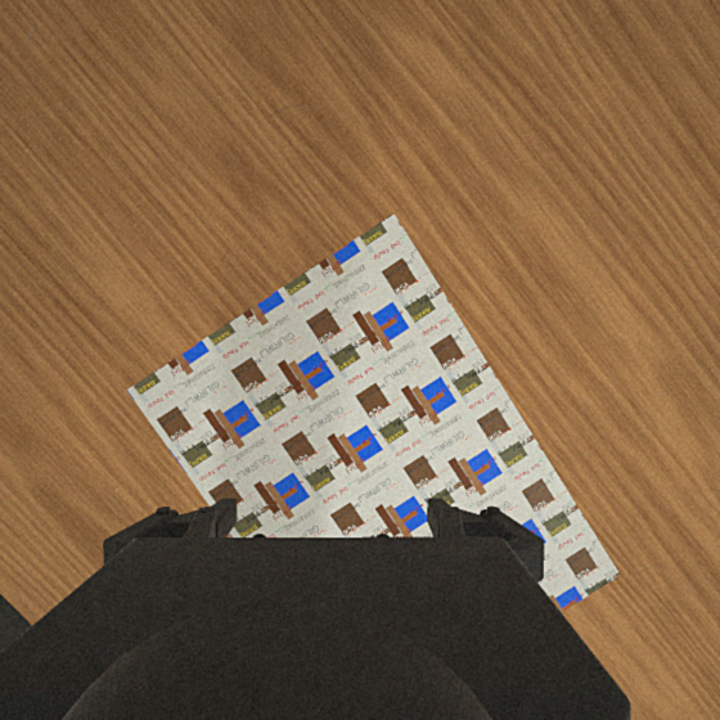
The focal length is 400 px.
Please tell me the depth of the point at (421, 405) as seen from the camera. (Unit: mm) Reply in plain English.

The distance from the camera to the point at (421, 405) is 270 mm.

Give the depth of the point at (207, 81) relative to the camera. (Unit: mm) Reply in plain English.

Relative to the camera, the point at (207, 81) sits at a depth of 251 mm.

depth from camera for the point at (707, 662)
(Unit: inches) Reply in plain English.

Seen from the camera, the point at (707, 662) lies at a depth of 11 in.

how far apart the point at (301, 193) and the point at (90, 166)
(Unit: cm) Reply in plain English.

The point at (301, 193) and the point at (90, 166) are 13 cm apart.

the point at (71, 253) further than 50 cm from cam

no

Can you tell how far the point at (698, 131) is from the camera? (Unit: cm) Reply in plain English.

The distance from the camera to the point at (698, 131) is 26 cm.

